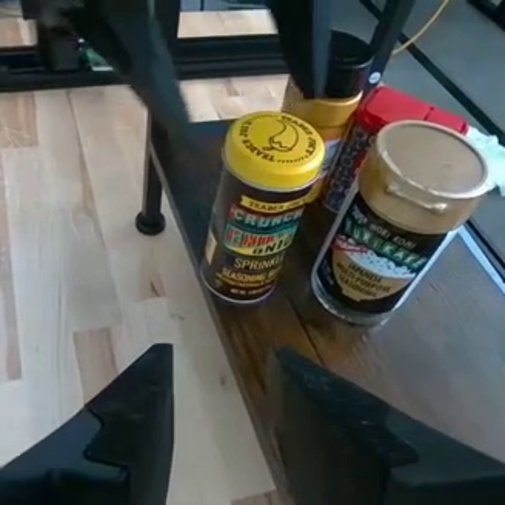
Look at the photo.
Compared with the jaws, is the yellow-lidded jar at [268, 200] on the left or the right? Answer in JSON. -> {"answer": "right"}
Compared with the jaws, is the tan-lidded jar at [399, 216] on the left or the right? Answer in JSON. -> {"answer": "right"}
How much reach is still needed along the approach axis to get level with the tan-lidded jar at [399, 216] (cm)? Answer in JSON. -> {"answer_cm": 14.1}
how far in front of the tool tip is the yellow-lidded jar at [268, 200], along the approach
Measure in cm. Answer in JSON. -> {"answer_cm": 15.0}
